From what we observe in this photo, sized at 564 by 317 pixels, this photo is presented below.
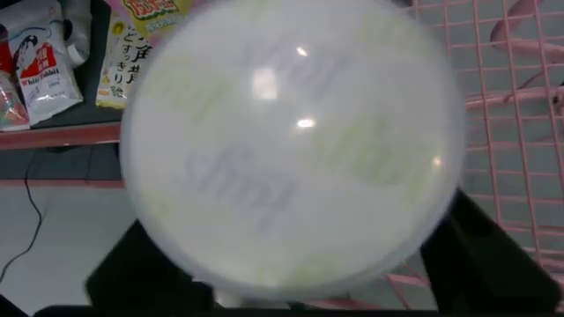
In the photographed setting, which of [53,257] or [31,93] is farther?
[53,257]

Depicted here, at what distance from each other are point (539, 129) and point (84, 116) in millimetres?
1118

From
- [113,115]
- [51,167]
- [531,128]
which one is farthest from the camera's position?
[51,167]

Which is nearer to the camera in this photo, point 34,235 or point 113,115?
point 113,115

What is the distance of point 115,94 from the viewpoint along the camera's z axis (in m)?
0.482

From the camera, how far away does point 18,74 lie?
0.538 metres

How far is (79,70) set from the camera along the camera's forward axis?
55.0cm

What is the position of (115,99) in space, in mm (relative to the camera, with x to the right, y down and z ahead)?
(-280, -104, 486)

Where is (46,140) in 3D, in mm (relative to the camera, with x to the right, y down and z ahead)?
(-471, -41, 578)

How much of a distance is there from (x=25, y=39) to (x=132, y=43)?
23.5 cm

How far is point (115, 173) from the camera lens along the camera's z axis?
1022 millimetres

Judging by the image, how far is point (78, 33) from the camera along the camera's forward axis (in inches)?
21.19

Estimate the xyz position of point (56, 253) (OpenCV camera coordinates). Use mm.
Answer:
(-887, 365, 1143)

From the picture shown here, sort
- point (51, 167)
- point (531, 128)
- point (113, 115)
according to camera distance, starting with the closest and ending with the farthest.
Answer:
point (113, 115) < point (531, 128) < point (51, 167)

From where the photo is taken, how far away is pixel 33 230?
1.196 m

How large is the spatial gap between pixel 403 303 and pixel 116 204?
3.293ft

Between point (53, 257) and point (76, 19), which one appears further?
point (53, 257)

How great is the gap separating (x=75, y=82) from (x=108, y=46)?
105 mm

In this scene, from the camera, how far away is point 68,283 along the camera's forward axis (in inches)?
43.71

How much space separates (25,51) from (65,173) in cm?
70.5

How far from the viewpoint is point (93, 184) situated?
104.7 cm

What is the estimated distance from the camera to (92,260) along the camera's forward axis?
1.085 m

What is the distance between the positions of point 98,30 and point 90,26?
20mm
